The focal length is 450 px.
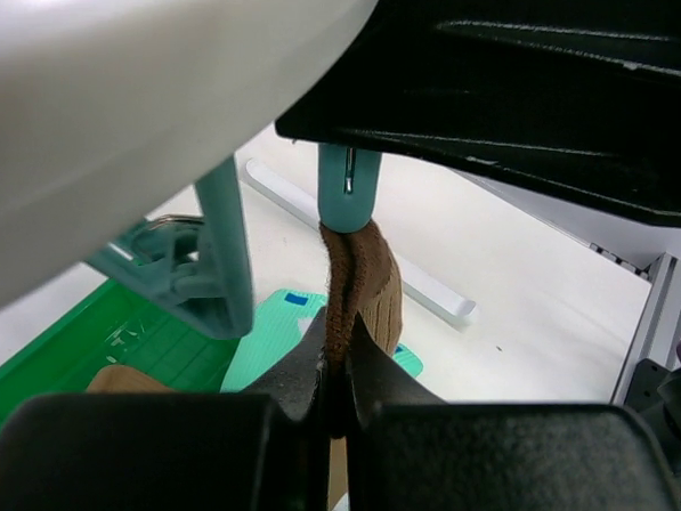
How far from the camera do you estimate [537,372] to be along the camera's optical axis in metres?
0.510

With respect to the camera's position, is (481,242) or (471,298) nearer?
(471,298)

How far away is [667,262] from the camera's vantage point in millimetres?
642

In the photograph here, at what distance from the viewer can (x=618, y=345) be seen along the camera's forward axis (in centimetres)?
54.9

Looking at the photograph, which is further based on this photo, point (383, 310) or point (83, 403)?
point (383, 310)

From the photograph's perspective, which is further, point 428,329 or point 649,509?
point 428,329

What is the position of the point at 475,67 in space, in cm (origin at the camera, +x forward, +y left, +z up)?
(7.9, -2.4, 3.3)

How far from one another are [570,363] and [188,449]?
1.900 feet

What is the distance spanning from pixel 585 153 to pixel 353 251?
0.060 metres

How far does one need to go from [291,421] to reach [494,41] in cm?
6.9

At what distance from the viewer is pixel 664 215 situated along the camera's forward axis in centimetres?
8.1

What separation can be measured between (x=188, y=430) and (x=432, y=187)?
675 mm

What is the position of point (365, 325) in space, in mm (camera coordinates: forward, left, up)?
(124, -7, -19)

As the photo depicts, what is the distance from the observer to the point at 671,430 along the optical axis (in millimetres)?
414

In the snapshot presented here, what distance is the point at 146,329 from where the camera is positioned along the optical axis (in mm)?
483

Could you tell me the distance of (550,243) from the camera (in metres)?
0.640

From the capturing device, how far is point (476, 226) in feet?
2.105
